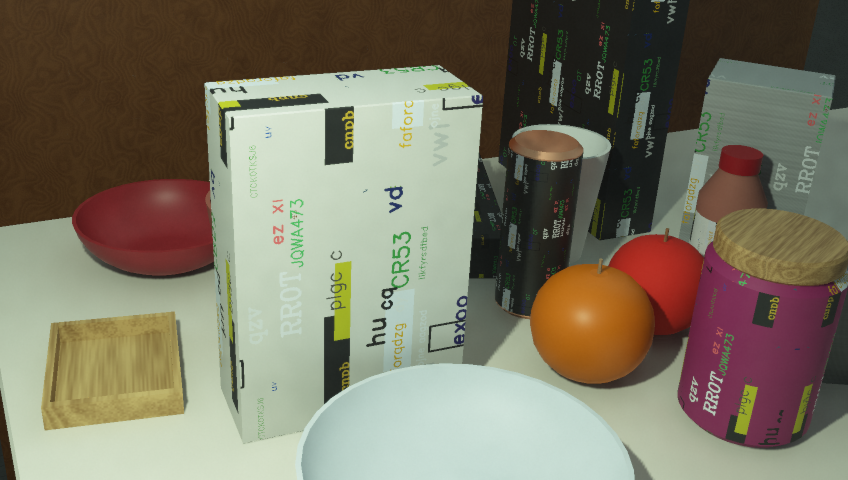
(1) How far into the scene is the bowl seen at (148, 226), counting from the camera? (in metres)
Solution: The bowl seen at (148, 226) lies at roughly 0.823 meters from the camera.
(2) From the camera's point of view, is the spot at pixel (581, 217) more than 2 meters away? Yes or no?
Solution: no
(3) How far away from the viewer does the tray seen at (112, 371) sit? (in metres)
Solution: Looking through the camera, the tray seen at (112, 371) is about 0.641 meters away.
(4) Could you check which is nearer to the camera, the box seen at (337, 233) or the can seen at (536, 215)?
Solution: In the comparison between the box seen at (337, 233) and the can seen at (536, 215), the closer to the camera is the box.
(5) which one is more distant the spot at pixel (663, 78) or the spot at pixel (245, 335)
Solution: Depth comparison of the spot at pixel (663, 78) and the spot at pixel (245, 335): the farther is the spot at pixel (663, 78).
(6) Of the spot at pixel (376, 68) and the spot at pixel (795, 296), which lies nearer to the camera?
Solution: Of the spot at pixel (376, 68) and the spot at pixel (795, 296), the camera is closer to the spot at pixel (795, 296).
